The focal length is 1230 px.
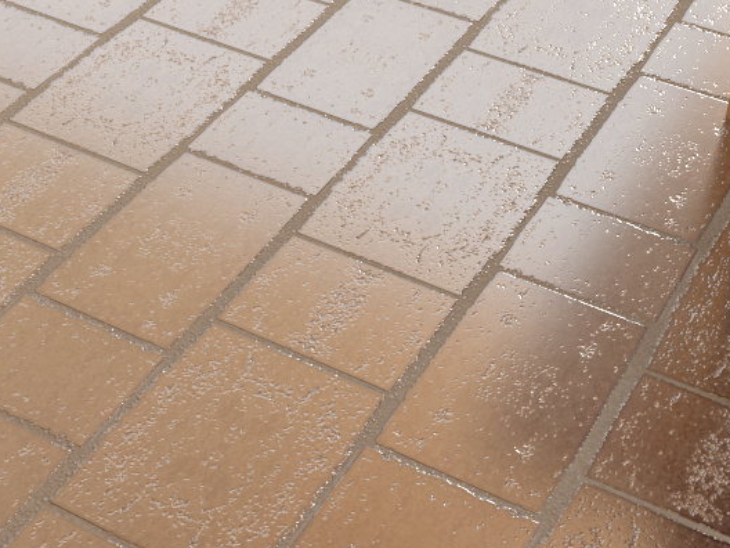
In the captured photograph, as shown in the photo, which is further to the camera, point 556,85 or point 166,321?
point 556,85

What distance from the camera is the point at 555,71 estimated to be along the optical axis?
313cm

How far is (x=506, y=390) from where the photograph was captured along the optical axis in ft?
7.78

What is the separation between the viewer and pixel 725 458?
7.34 ft

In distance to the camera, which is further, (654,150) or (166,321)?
(654,150)

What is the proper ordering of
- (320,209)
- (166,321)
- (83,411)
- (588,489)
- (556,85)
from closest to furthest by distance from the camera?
(588,489)
(83,411)
(166,321)
(320,209)
(556,85)

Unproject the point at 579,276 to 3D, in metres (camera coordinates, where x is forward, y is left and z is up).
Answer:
(2.59, -0.46, 0.00)

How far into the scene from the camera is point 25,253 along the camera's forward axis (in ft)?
8.79

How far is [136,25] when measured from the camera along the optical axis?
331 centimetres

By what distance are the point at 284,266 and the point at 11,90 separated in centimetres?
95

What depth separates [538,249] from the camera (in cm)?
266

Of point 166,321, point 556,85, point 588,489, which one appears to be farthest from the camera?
point 556,85

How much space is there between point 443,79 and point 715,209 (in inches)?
30.8

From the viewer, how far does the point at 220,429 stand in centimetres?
232

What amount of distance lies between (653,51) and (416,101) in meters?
0.66

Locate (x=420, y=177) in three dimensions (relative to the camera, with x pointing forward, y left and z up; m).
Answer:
(2.84, -0.13, 0.22)

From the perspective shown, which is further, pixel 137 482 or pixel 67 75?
pixel 67 75

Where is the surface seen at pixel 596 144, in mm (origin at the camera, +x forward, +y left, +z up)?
(2914, -553, 308)

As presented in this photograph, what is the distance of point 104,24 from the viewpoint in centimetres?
331

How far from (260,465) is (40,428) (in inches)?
16.9

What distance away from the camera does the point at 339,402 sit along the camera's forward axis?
7.75 feet

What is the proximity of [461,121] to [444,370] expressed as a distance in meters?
0.81

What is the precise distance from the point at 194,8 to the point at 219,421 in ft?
4.71
